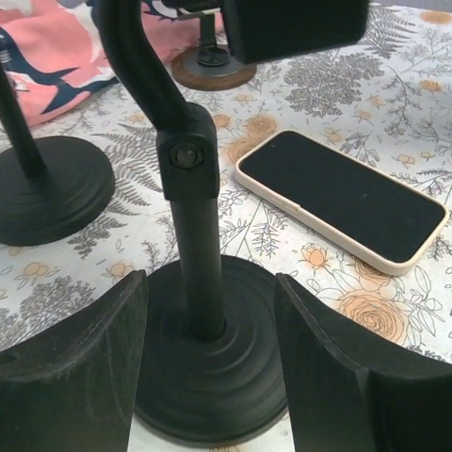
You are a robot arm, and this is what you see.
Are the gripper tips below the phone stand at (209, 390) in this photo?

No.

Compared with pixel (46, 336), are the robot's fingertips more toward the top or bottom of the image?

The robot's fingertips are closer to the top edge than pixel (46, 336).

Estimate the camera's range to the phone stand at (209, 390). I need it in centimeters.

Close to 20.2 cm.

